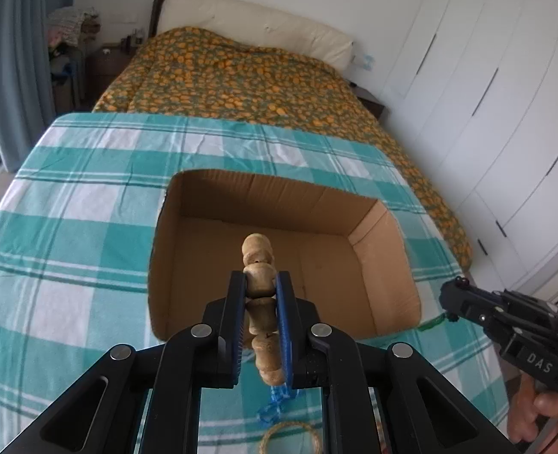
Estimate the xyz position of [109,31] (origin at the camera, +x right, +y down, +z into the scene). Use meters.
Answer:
(-1.383, -1.617, 1.396)

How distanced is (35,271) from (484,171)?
7.545 ft

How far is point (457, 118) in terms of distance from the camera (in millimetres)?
1685

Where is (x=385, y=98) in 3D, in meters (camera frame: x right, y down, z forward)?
(1.183, -1.353, 2.456)

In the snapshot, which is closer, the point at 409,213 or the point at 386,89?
the point at 409,213

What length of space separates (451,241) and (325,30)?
1911 mm

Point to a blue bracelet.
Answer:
(273,404)

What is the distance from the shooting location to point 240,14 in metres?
1.526

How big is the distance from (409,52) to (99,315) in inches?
118.76

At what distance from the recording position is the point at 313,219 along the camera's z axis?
388 mm

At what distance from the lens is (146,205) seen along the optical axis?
0.348 meters

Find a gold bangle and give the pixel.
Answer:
(290, 451)

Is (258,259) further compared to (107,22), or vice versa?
(107,22)

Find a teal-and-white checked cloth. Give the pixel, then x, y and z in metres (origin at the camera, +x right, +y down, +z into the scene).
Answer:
[59,228], at (-0.298, 0.007, 0.270)

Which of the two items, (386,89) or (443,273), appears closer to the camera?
(443,273)

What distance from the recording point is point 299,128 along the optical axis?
1273 millimetres

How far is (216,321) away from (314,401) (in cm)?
24.2

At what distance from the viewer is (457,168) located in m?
1.752

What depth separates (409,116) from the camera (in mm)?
2184

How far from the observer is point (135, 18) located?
55.36 inches
